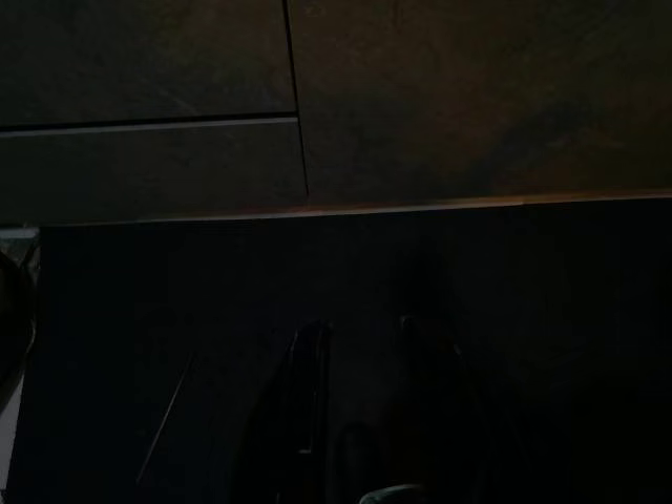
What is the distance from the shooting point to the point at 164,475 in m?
0.64

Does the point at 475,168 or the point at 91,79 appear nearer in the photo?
the point at 91,79

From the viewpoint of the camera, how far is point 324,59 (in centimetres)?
34.3

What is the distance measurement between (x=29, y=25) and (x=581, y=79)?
17.67 inches

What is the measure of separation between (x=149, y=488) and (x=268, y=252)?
40.6cm

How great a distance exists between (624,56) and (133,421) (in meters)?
0.78

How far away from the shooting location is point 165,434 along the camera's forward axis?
0.65 meters

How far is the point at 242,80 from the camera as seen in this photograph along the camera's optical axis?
363 millimetres

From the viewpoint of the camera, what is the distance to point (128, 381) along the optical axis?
67.7 cm

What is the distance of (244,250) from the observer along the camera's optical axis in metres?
0.73

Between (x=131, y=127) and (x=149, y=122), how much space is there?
0.073ft

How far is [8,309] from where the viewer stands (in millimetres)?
680

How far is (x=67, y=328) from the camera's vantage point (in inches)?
27.67

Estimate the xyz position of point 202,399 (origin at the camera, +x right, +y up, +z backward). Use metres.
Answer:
(-0.216, -0.241, -0.668)

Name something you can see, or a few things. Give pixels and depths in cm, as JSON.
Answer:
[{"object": "drawers", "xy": [146, 104], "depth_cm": 38.7}]

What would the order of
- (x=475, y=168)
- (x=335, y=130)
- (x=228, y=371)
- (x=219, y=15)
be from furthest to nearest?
(x=228, y=371) → (x=475, y=168) → (x=335, y=130) → (x=219, y=15)

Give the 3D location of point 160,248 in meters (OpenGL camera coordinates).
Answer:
(-0.310, 0.000, -0.736)

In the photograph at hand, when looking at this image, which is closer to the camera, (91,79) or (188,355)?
(91,79)
